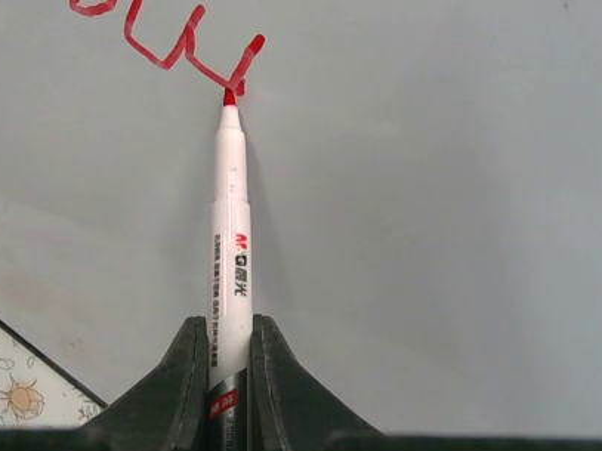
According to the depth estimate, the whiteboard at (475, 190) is 13.4 cm from the camera.
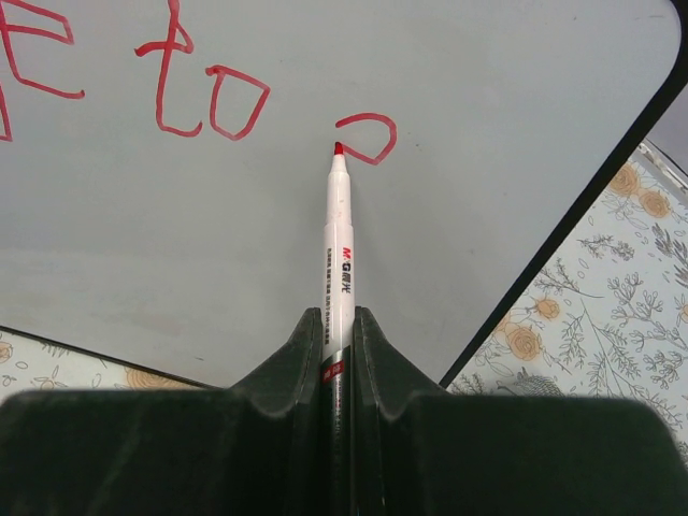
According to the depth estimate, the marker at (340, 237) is 13.4 cm from the camera.
